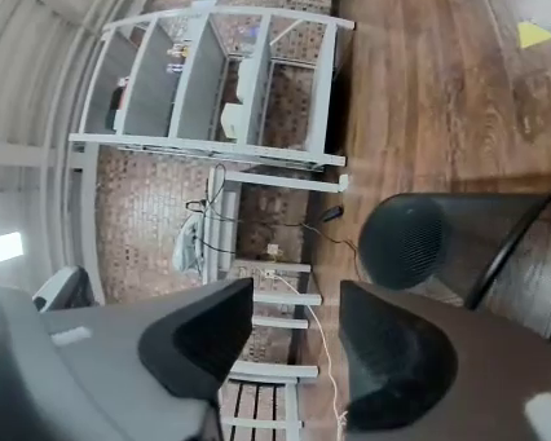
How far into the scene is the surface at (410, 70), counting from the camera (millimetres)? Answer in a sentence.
The surface at (410, 70) is at a depth of 369 mm.

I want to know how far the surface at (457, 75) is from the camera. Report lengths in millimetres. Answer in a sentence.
The estimated depth of the surface at (457, 75) from the camera is 221 mm.

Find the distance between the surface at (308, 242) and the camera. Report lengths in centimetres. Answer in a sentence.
The surface at (308, 242) sits 165.4 cm from the camera.

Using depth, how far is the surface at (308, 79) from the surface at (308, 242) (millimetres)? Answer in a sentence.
The vector from the surface at (308, 79) to the surface at (308, 242) has a length of 1376 mm.

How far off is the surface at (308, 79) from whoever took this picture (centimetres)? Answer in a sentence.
From the viewpoint of this photo, the surface at (308, 79) is 133.3 cm away.

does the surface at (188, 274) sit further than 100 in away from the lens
no

